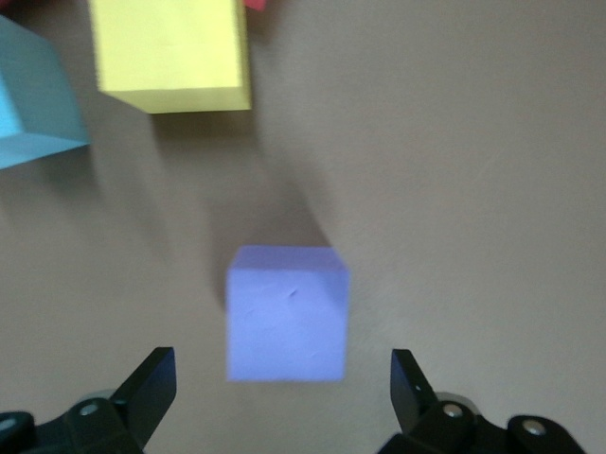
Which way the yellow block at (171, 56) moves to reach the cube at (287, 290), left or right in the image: right.
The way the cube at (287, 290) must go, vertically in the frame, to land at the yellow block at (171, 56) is up.
